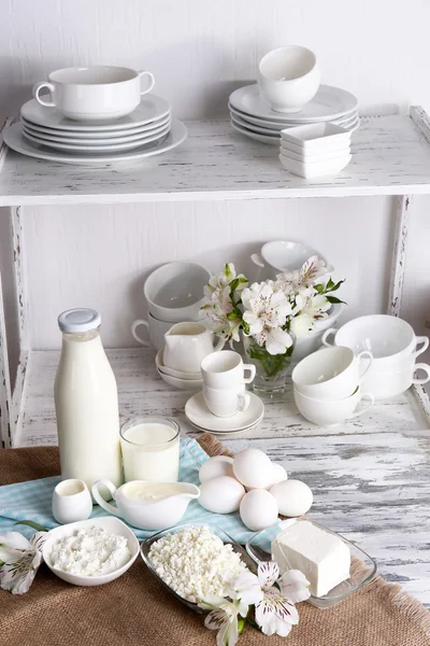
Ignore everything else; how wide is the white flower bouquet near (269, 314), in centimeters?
19.7 centimeters

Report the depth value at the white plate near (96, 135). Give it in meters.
1.906 meters

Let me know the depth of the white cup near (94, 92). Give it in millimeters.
1876 millimeters

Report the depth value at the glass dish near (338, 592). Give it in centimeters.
168.3 centimeters

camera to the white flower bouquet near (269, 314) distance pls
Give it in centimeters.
204.3 centimeters

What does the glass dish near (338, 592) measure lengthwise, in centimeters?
15.0 centimeters

